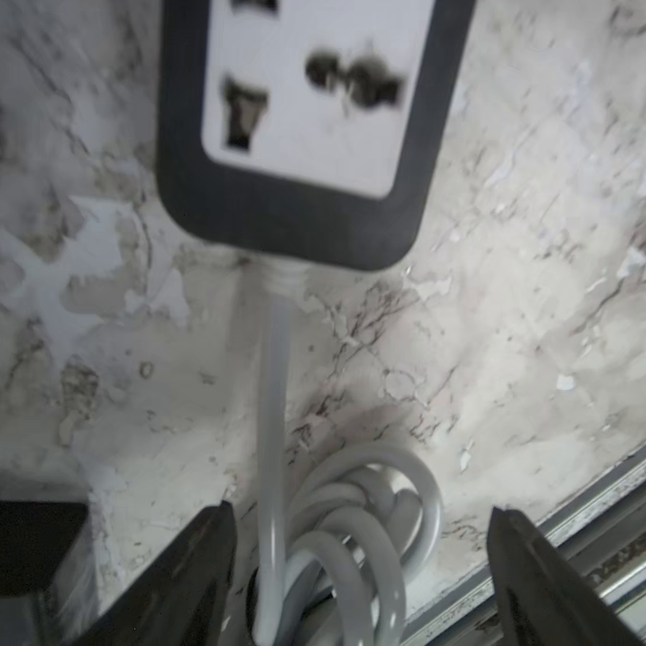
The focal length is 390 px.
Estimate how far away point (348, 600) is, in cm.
10.1
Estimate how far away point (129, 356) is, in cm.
10.9
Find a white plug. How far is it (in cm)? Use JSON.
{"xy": [317, 23], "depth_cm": 6.3}
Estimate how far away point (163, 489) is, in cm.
12.6
